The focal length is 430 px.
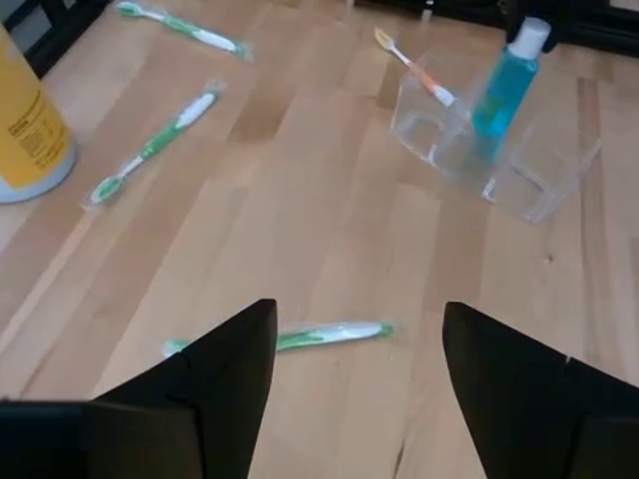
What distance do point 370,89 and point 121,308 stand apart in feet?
1.19

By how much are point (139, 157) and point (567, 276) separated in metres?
0.44

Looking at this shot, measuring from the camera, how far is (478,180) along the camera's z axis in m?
0.45

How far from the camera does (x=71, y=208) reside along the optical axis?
412 mm

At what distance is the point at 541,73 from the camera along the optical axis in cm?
54.9

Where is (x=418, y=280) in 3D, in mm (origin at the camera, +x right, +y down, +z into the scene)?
(90, 37, 391)

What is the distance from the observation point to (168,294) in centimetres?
37.2

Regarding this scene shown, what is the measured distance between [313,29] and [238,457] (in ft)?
1.93

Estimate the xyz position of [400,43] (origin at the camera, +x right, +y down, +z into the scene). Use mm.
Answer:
(105, -258, 566)

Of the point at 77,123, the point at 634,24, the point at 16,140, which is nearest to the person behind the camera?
the point at 16,140

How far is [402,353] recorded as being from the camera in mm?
357

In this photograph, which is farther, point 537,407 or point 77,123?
point 77,123

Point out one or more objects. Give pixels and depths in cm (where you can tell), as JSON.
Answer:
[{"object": "clear plastic cup", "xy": [494, 159]}, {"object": "pinkish toothbrush", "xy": [417, 73], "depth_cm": 53.3}]

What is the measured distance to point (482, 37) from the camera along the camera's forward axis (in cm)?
58.1

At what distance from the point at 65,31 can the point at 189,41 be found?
14.9 centimetres

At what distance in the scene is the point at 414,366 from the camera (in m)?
0.35

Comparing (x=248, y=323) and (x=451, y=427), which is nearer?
(x=248, y=323)

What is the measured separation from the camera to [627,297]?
39.4 centimetres
